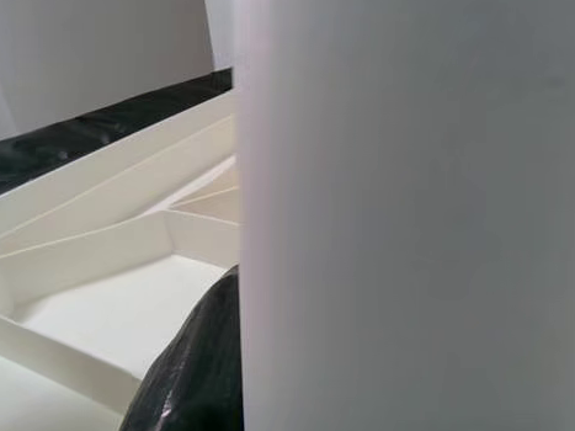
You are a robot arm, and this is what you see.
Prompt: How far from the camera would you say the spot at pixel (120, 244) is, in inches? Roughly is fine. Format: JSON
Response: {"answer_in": 13}

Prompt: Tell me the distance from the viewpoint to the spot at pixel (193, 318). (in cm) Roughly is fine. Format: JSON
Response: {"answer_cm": 7}

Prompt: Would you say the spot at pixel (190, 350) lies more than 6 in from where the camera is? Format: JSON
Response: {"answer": false}

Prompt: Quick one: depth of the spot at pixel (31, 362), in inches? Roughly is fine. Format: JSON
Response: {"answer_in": 9}

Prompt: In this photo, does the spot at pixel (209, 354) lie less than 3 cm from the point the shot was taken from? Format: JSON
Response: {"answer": false}

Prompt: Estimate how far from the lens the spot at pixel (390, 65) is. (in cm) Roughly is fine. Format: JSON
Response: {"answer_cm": 5}

